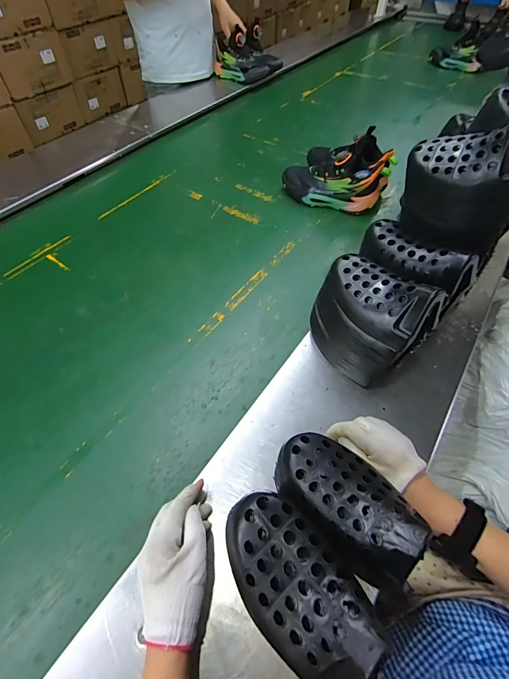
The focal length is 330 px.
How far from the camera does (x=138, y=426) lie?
51.3cm

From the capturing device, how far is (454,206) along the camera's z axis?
460 millimetres

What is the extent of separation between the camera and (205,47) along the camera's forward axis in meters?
1.164

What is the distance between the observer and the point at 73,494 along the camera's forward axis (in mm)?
463

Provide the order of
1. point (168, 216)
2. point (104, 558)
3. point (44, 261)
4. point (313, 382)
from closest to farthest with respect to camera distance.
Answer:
1. point (104, 558)
2. point (313, 382)
3. point (44, 261)
4. point (168, 216)

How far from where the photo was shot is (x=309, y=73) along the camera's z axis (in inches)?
57.17

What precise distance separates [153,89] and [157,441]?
1391 millimetres

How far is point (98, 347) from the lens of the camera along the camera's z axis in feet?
1.931

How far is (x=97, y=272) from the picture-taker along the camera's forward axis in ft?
2.266

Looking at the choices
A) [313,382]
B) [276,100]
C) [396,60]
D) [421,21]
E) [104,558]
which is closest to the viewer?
[104,558]

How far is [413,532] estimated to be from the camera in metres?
0.293

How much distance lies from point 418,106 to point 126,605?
1650 millimetres

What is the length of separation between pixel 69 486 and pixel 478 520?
507 millimetres

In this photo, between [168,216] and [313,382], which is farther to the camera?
[168,216]

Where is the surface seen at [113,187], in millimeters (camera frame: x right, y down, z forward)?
(-397, -428, 867)

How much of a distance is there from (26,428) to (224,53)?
1.473 metres

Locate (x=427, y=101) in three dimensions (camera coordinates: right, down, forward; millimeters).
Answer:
(668, -930, 1241)

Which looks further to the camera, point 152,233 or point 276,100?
point 276,100

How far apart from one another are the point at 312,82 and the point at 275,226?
105.5cm

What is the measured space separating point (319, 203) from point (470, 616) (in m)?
0.775

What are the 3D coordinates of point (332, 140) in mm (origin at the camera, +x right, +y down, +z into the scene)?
(252, -654, 1039)

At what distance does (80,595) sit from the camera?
0.402 m

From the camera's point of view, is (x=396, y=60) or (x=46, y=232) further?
(x=396, y=60)
